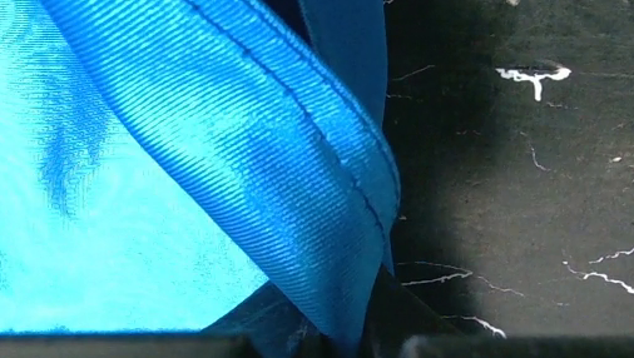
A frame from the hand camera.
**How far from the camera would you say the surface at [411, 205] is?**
153 mm

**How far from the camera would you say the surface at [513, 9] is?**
117 mm

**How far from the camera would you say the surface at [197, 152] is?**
87 mm

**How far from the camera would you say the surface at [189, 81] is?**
84 mm

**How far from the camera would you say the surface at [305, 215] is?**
86 mm

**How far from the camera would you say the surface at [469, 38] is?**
124 mm

